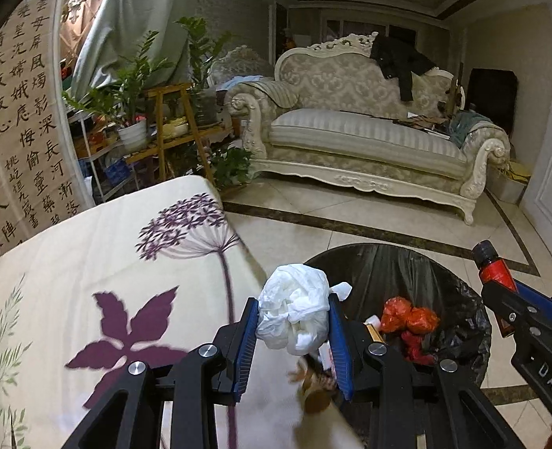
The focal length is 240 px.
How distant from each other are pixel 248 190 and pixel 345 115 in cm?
81.2

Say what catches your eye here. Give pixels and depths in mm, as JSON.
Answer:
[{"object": "bin", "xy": [387, 271], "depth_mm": 326}, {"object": "plant stand", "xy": [160, 125], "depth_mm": 971}, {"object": "crumpled white tissue wad", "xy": [295, 309], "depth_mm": 99}, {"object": "ornate white sofa", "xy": [368, 137], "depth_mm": 1246}, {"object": "cream floral cloth", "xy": [92, 287], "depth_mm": 189}, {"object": "bottle", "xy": [494, 269], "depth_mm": 109}]

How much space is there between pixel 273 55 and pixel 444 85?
3.588 m

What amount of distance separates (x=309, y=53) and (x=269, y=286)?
2204 millimetres

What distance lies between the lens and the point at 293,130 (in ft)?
4.508

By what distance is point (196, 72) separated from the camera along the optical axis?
1.025 meters

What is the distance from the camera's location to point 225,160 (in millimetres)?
1386

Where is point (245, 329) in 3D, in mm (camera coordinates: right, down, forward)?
(-13, 42, 90)

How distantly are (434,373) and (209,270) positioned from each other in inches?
7.30

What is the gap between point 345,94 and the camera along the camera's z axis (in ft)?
5.504

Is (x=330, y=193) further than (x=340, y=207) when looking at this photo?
Yes

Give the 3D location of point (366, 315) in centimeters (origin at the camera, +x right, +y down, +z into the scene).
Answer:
(13.3, 13.3, 32.0)

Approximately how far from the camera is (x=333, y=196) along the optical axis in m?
1.521

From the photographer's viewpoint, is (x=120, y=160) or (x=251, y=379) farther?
(x=120, y=160)

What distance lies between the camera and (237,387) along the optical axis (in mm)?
63

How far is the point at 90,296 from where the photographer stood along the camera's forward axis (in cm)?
18.0

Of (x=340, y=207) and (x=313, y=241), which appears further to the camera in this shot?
(x=340, y=207)

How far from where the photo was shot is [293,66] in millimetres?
1752
